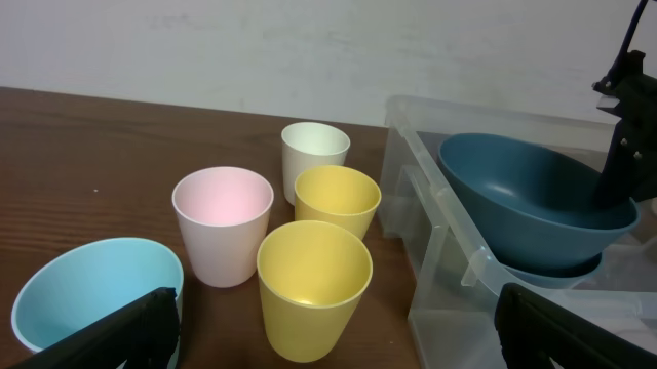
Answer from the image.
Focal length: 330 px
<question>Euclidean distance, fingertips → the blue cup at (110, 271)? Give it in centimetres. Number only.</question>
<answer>18.0</answer>
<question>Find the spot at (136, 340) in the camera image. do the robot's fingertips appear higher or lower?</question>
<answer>higher</answer>
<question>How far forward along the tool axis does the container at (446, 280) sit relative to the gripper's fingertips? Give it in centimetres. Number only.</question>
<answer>10.1</answer>
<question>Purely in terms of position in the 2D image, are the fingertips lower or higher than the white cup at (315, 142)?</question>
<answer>lower</answer>
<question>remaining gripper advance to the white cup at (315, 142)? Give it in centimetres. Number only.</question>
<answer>30.1</answer>
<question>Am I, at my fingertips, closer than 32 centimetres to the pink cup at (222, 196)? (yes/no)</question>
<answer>yes</answer>
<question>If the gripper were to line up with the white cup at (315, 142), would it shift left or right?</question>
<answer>left</answer>
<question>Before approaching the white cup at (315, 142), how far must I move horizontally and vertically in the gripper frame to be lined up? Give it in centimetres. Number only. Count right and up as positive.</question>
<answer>[-1.8, -5.5]</answer>
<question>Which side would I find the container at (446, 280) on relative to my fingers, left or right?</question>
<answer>right</answer>
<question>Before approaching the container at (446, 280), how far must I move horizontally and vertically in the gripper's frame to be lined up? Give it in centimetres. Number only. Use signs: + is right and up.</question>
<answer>[7.8, -8.3]</answer>
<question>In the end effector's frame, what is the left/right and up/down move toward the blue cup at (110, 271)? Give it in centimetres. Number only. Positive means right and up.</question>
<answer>[-13.9, -6.8]</answer>
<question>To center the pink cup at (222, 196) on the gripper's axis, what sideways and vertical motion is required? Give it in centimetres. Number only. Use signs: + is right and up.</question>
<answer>[-9.6, -6.6]</answer>
